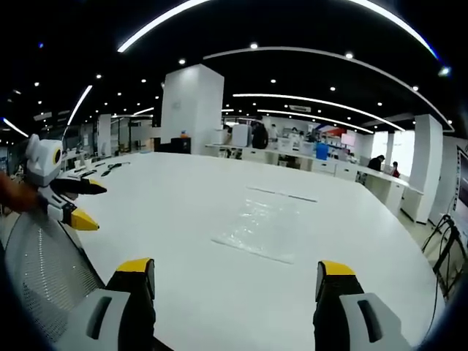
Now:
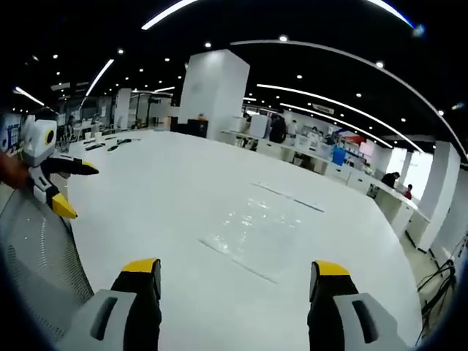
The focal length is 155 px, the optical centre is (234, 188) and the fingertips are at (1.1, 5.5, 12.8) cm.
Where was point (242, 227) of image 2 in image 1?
[246, 224]
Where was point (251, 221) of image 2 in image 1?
[253, 218]
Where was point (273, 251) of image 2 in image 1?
[280, 239]
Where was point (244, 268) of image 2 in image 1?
[259, 256]
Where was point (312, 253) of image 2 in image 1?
[316, 236]
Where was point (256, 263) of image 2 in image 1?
[268, 250]
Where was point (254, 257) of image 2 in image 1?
[264, 246]
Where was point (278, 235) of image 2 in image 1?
[281, 226]
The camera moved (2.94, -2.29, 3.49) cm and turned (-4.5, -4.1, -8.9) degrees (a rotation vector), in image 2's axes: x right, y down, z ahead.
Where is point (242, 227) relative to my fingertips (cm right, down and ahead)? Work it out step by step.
In image 1: (246, 224)
Lens distortion: small
Without the rotation = (246, 224) rotated by (4.5, 4.1, 8.9) degrees = (252, 214)
Shift in y = 214 - 227 = -13 px
Pixels from centre = 214 - 188 = 26 px
Depth = (focal length * move down - pixels from centre * move ahead) / shift = (155 * (-2.29) - 26 * 3.49) / (-13) = (-354.95 - 90.74) / (-13) = -445.69 / (-13) = 34.3 cm
Right of the camera = (x - centre x) * depth / focal length = (242 - 234) * 34.3 / 155 = 1.8 cm
Down from the camera = (y - centre y) * depth / focal length = (227 - 188) * 34.3 / 155 = 8.6 cm
Offset = (right, down, depth) - fingertips = (1.8, 8.6, 34.3) - (1.1, 5.5, 12.8) = (0.7, 3.1, 21.5) cm
Between the fingers? no
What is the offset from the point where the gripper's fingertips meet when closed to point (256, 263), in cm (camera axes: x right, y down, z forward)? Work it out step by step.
In image 1: (268, 250)
Lens distortion: small
Without the rotation = (268, 250) rotated by (4.5, 4.1, 8.9) degrees = (270, 242)
Shift in y = 242 - 263 = -21 px
Pixels from centre = 242 - 188 = 54 px
Depth = (focal length * move down - pixels from centre * move ahead) / shift = (155 * (-2.29) - 54 * 3.49) / (-21) = (-354.95 - 188.46) / (-21) = -543.41 / (-21) = 25.9 cm
Right of the camera ≈ 4.1 cm
Down from the camera ≈ 13.7 cm
Offset = (right, down, depth) - fingertips = (4.1, 13.7, 25.9) - (1.1, 5.5, 12.8) = (3.0, 8.2, 13.1) cm
Between the fingers? no
